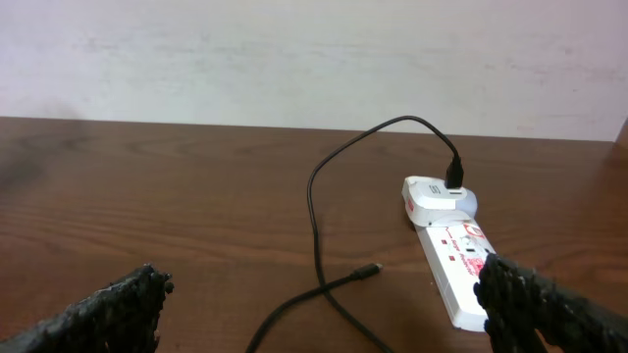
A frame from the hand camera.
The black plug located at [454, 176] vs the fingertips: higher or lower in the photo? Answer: higher
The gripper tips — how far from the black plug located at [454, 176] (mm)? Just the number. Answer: 288
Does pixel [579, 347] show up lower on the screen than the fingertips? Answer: yes
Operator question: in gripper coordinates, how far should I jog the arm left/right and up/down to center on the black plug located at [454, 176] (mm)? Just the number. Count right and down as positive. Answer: (151, 70)
